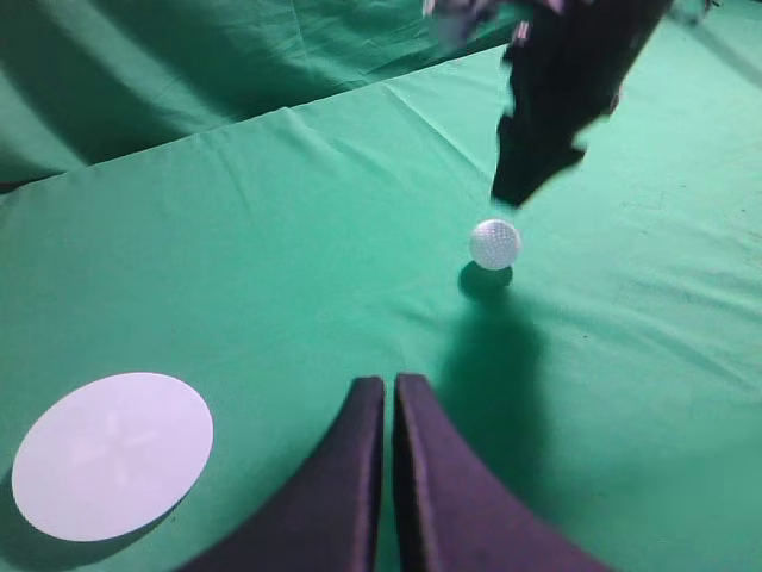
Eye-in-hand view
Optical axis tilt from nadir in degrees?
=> 47
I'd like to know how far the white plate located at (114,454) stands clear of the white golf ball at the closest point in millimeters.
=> 225
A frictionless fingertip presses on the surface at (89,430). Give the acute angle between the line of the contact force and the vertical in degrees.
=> 7
